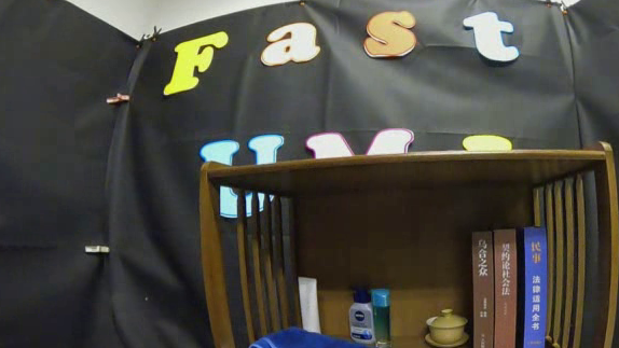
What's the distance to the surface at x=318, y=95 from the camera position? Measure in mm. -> 1243 mm.
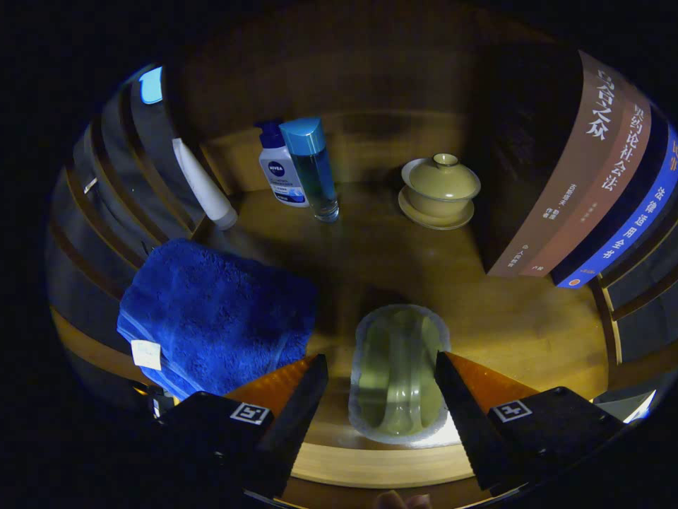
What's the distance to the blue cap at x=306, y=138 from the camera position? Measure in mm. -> 164 mm.
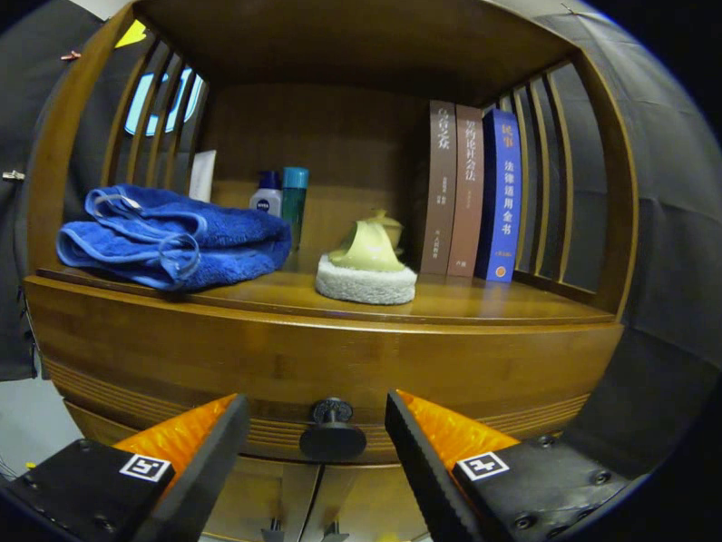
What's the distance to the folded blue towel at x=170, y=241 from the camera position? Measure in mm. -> 167 mm.
